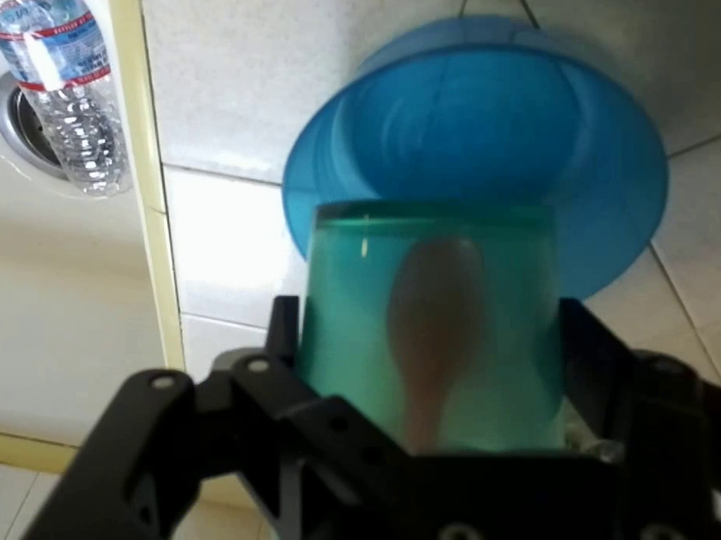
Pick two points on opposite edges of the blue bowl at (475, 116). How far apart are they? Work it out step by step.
Actual size ≈ 10.9 cm
Opposite edges: (309, 122), (667, 177)
Size in pixels = sqrt((667 - 309)^2 + (177 - 122)^2) = 362 px
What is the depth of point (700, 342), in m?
0.279
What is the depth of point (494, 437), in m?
0.142
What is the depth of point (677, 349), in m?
0.285
